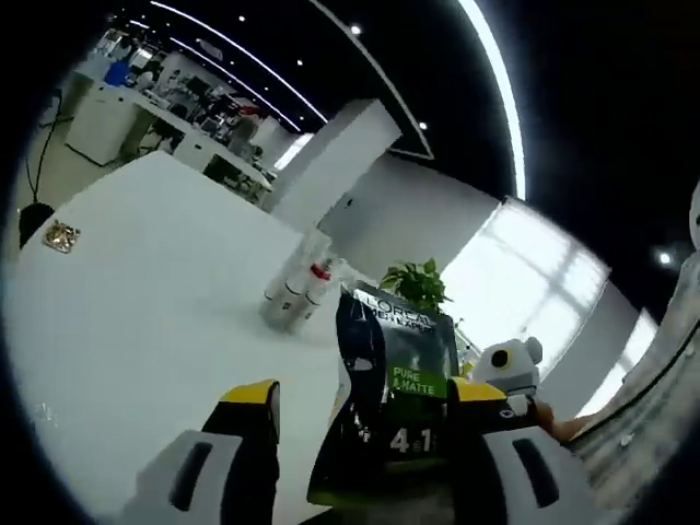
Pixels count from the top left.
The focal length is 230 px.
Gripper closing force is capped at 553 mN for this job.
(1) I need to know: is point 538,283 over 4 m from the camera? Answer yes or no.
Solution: no
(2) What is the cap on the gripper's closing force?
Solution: 553 mN
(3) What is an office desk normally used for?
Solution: It gives people a surface to work at.
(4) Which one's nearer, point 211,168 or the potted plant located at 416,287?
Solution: the potted plant located at 416,287
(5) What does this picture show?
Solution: A gripper is at a white table in an office, with a dark L'Oréal Men Expert package between its jaws and clear-and-white bottles and a green plant beyond.
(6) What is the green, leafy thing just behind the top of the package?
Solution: A plant
